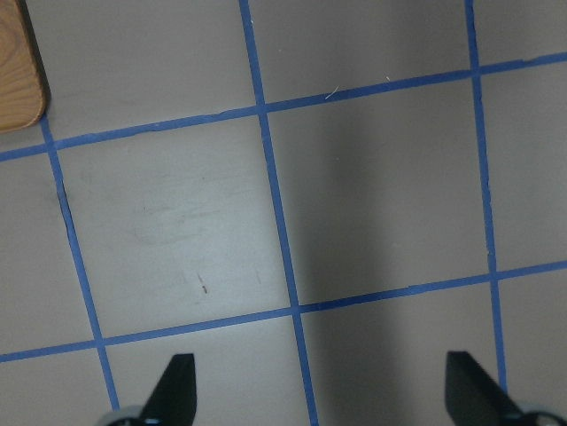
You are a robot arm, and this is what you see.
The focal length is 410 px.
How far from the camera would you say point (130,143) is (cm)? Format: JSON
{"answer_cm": 45.9}

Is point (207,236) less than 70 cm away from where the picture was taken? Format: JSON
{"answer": true}

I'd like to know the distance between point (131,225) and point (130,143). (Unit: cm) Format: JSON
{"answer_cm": 9.4}

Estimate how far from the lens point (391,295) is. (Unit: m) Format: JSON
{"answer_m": 0.491}

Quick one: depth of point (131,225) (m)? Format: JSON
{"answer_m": 0.474}

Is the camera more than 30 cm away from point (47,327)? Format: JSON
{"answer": true}

